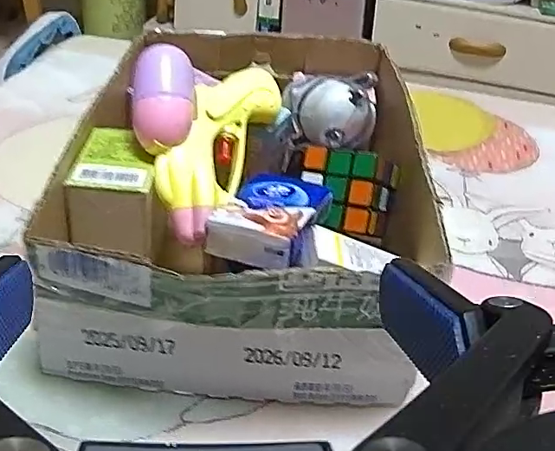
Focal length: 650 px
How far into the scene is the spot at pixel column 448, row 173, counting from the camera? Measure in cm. 52.0cm.
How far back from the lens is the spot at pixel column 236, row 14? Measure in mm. 1450mm.
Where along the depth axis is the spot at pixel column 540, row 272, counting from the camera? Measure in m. 0.422m.
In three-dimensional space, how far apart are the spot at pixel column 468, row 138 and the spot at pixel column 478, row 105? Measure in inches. 2.9in.
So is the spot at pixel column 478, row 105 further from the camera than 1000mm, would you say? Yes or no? No.
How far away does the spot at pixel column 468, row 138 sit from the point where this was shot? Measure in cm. 57.3cm.
